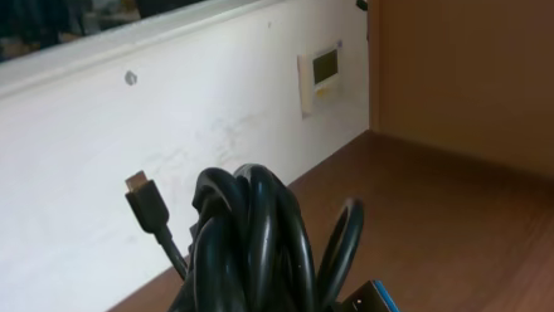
[request] From where the camera is, is point 59,1 the more distant one compared to point 15,282? True or false?
[reply] True.
[request] As seen in the photo, which lies farther from the camera: point 460,259 or point 134,59?
[reply] Point 460,259.
[request] Can you tell how far point 91,250 is from the camera?
[reply] 22.6 inches.
[request] Depth of point 77,106 from the viewer?
[reply] 19.9 inches.
[request] How much distance separates the camera from point 72,232?
[reply] 21.4 inches.
